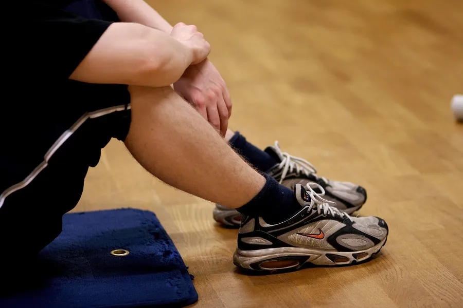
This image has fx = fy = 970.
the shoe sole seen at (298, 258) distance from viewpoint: 1.9 m
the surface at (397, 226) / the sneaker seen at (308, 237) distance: 0.3 m
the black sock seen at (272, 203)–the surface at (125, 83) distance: 0.4 m
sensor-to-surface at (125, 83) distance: 1.7 m
